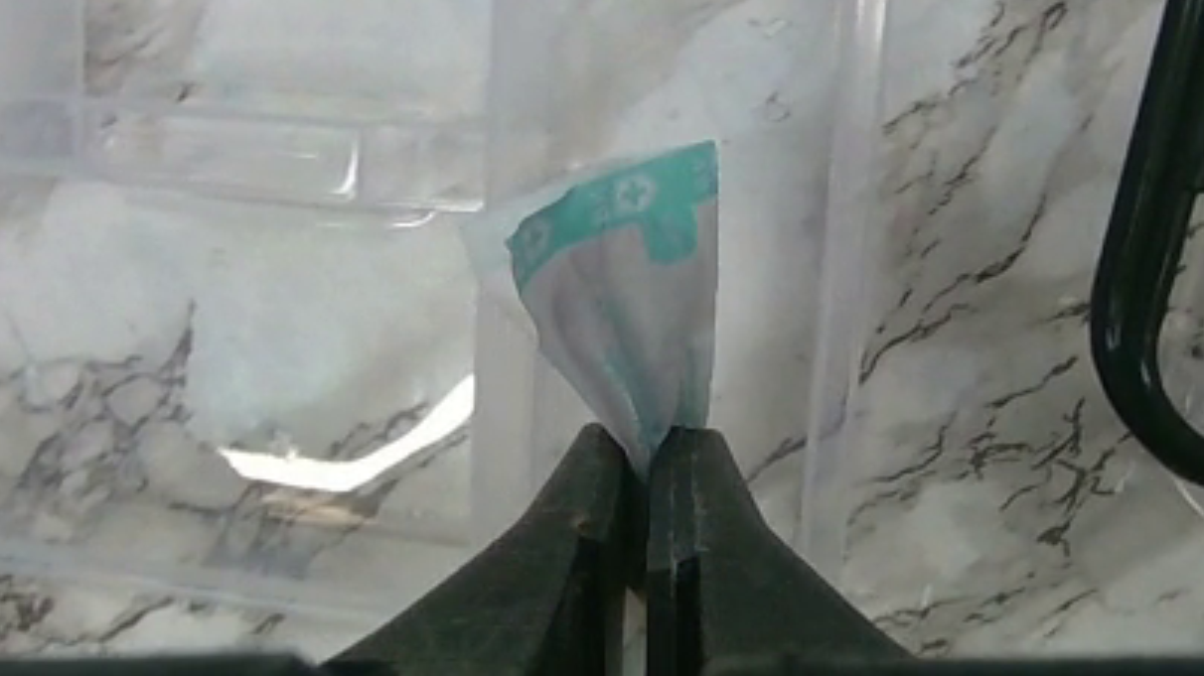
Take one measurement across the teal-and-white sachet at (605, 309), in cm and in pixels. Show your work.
Real size ~ 2.3 cm
Endpoints: (526, 309), (713, 309)
Size in pixels = 713 - 526 = 187 px
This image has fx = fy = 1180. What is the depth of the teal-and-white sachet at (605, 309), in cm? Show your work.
Depth = focal length * real size / size in pixels = 1180 * 2.3 / 187 = 14.5 cm
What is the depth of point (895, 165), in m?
0.196
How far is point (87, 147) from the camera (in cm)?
21.9
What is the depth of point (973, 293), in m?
0.197
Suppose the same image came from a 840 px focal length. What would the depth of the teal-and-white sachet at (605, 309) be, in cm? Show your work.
Depth = focal length * real size / size in pixels = 840 * 2.3 / 187 = 10.3 cm
